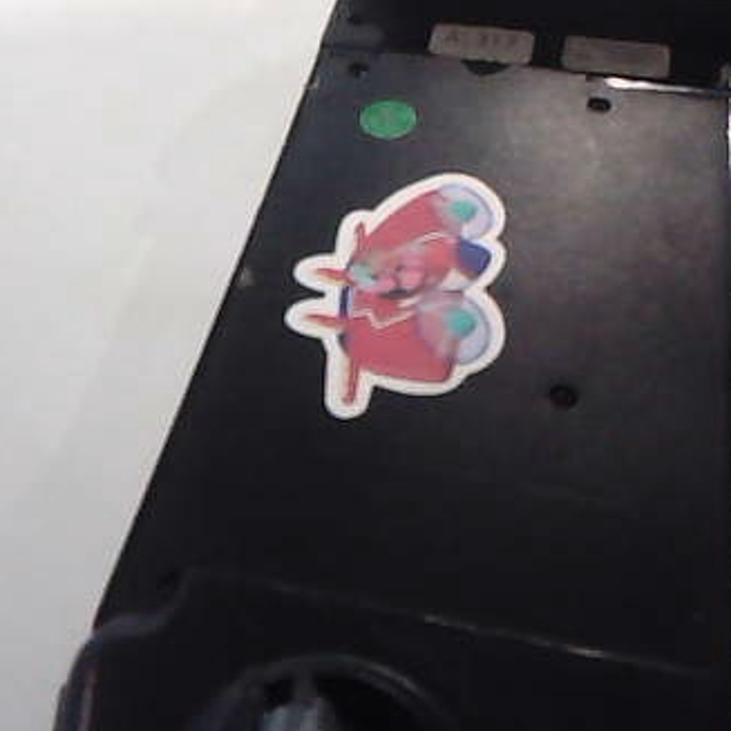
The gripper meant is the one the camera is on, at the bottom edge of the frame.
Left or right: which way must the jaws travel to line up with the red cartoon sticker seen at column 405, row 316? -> Right
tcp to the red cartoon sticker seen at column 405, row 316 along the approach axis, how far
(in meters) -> 0.076 meters
